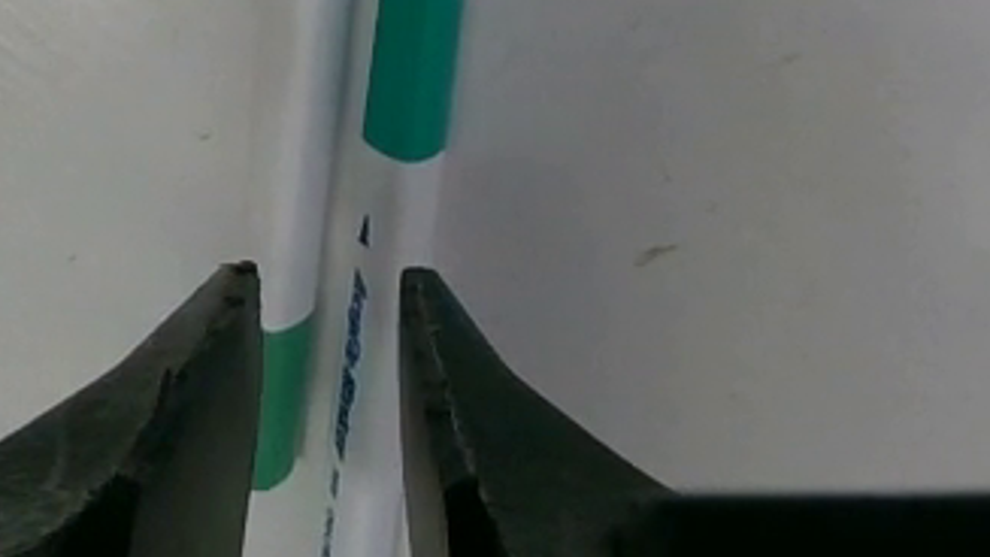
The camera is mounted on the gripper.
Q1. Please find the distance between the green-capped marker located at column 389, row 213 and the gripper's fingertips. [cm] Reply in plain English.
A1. The green-capped marker located at column 389, row 213 lies roughly 4 centimetres from the fingertips.

